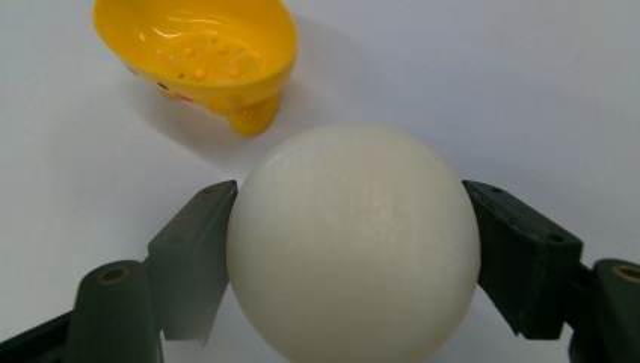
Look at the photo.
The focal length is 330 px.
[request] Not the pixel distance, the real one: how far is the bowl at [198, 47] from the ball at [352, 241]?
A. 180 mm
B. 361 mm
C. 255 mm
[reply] A. 180 mm
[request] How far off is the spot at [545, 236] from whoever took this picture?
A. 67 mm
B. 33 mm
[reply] A. 67 mm
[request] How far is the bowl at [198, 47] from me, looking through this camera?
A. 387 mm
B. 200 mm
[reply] B. 200 mm
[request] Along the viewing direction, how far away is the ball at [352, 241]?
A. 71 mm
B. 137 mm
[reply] A. 71 mm
